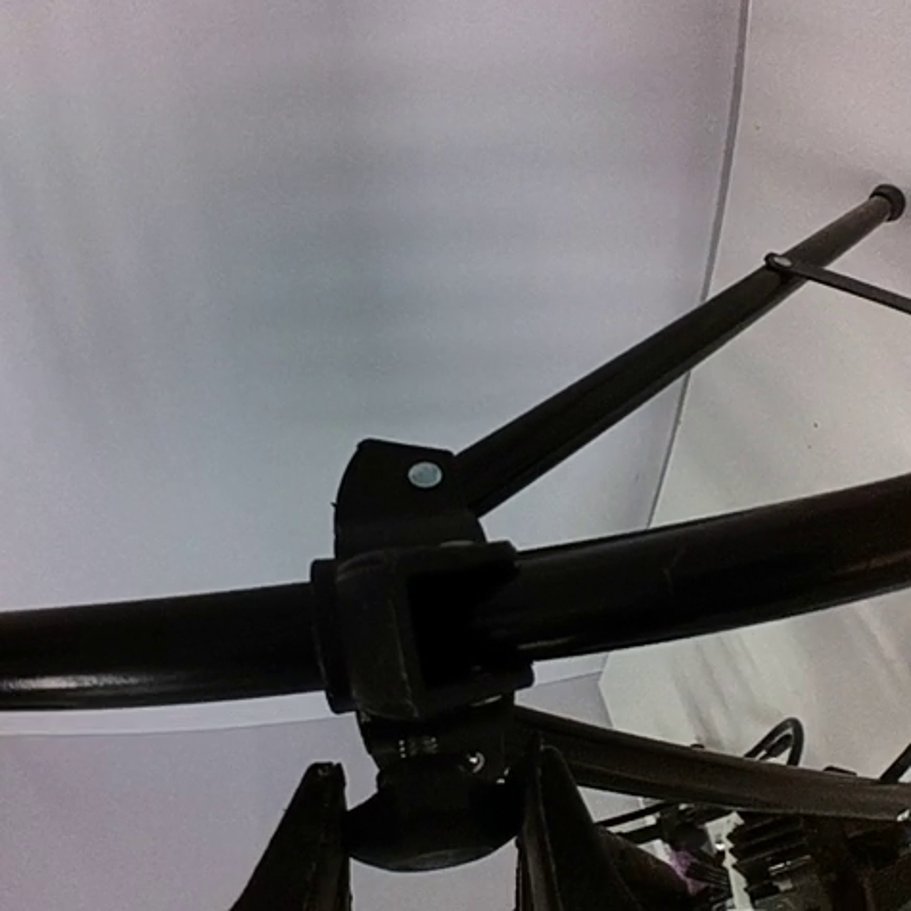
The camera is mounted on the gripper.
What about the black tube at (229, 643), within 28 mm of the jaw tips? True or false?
false

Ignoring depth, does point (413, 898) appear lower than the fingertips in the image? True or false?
true

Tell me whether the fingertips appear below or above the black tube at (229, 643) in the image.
below

